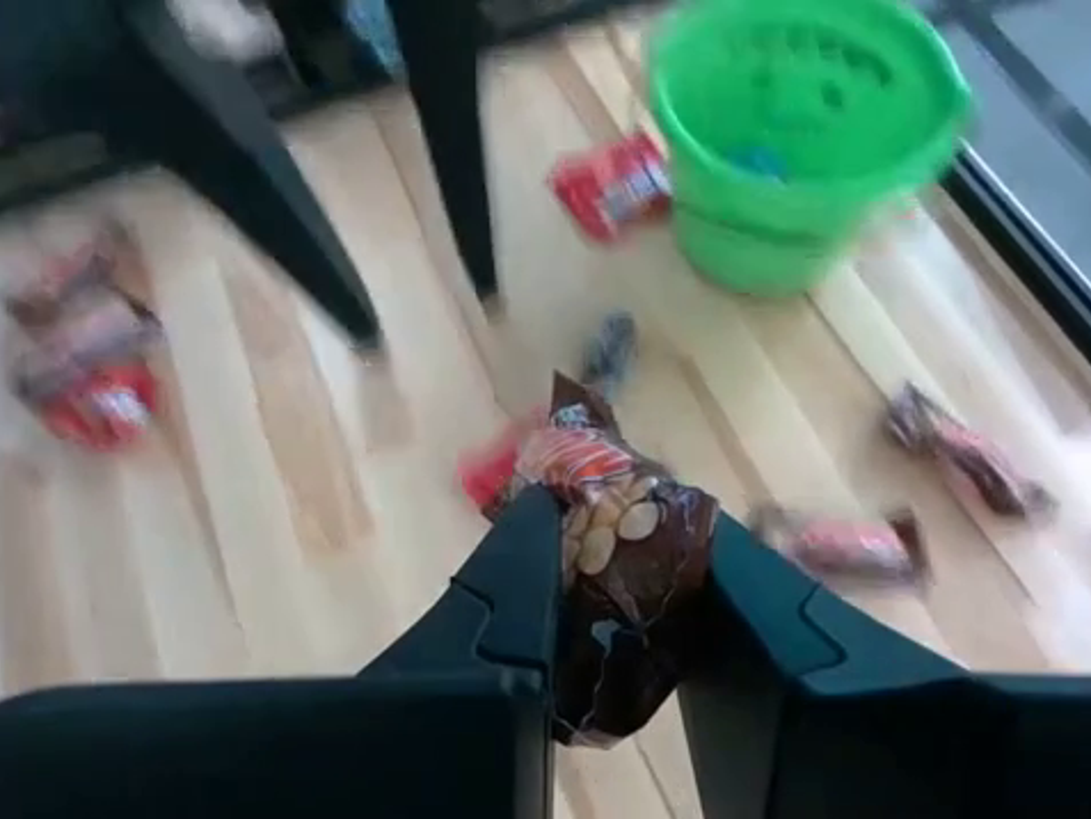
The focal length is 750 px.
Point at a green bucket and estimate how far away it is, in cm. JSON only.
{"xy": [808, 126], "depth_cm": 49.3}
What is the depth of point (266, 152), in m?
0.14
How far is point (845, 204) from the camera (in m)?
0.36
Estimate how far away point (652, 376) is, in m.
0.47
